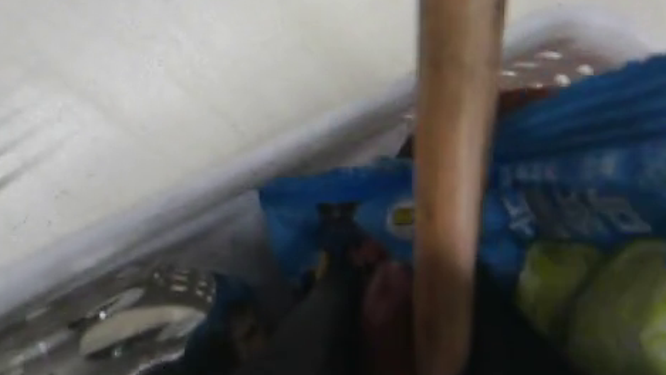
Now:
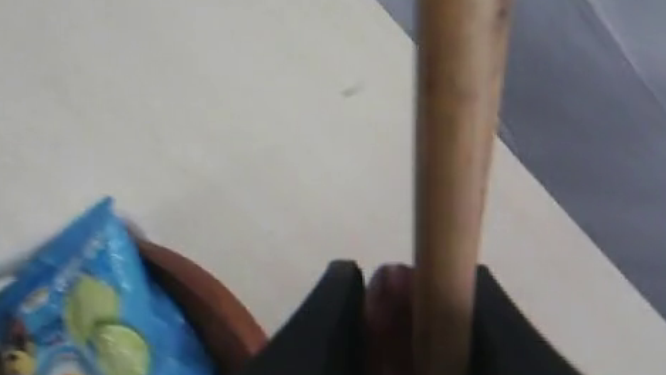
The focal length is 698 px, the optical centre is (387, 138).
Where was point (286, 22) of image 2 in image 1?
out of view
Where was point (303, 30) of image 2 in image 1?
out of view
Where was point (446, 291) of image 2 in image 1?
on the gripper
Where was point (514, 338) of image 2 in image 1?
on the gripper
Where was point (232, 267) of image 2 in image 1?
hidden
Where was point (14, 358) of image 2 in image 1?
hidden
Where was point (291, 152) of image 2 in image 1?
out of view
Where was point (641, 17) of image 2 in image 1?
out of view
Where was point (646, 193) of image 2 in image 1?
out of view
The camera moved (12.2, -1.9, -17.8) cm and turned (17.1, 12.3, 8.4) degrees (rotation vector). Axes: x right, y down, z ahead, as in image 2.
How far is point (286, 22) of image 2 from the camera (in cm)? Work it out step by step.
Match in image 1: out of view, so can't triangulate
Estimated depth ≈ 47.9 cm
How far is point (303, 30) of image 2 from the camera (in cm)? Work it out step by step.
Match in image 1: out of view, so can't triangulate
Estimated depth ≈ 48.4 cm
